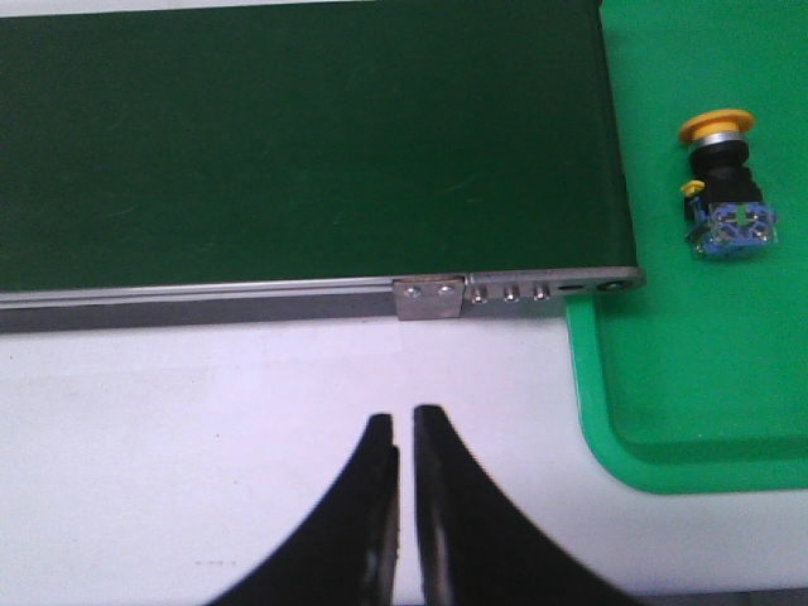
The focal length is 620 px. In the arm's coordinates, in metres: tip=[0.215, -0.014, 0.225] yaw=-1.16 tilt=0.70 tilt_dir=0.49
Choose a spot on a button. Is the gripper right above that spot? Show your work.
Button: at (725, 184)
Spot straight below the gripper: (443, 489)
Gap right in the image ≈ 0.155 m
Gap up in the image ≈ 0.145 m
Image right, in the arm's axes = (cos(yaw), sin(yaw)) = (cos(-1.16), sin(-1.16)) = (0.399, -0.917)
Image up, in the arm's axes = (-sin(yaw), cos(yaw)) = (0.917, 0.399)
Move = gap right × image right + gap up × image up = 0.155 × (0.399, -0.917) + 0.145 × (0.917, 0.399) = (0.195, -0.084) m
Target = tip + move = (0.215, -0.014) + (0.195, -0.084) = (0.410, -0.098) m
Distance to move = √(0.195² + (-0.084)²) = 0.212 m
Lined up (within 0.02 m)? 0.212 ≥ 0.02, so no
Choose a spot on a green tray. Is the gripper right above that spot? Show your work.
Green tray: at (655, 415)
Spot straight below the gripper: (443, 489)
Gap right in the image ≈ 0.110 m
Gap up in the image ≈ 0.032 m
Image right, in the arm's axes = (cos(yaw), sin(yaw)) = (cos(-1.16), sin(-1.16)) = (0.399, -0.917)
Image up, in the arm's axes = (-sin(yaw), cos(yaw)) = (0.917, 0.399)
Move = gap right × image right + gap up × image up = 0.110 × (0.399, -0.917) + 0.032 × (0.917, 0.399) = (0.073, -0.088) m
Target = tip + move = (0.215, -0.014) + (0.073, -0.088) = (0.288, -0.102) m
Distance to move = √(0.073² + (-0.088)²) = 0.114 m
Lined up (within 0.02 m)? 0.114 ≥ 0.02, so no
